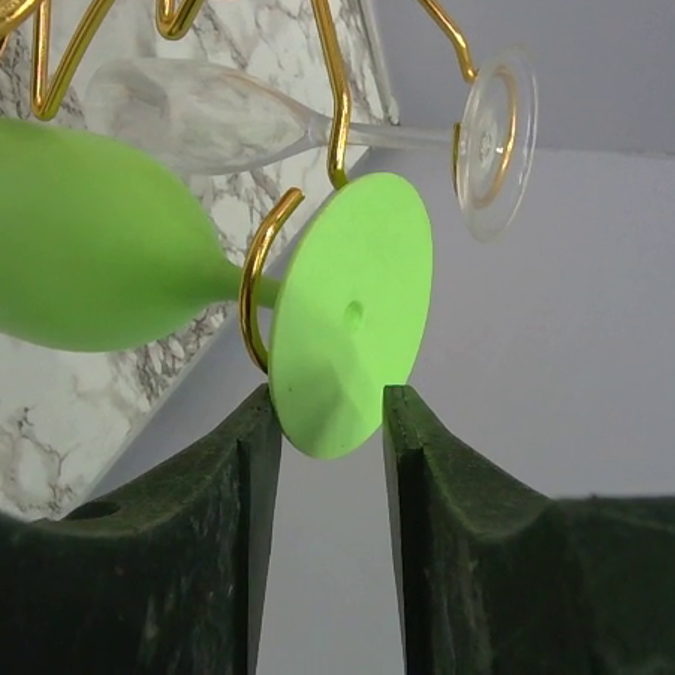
Lining my fingers up with the gold hook at 246,307 takes a sideways move of 19 mm to the left.
In the gripper's forward direction, the gap from the tips to the gold hook at 246,307 measures 8 mm.
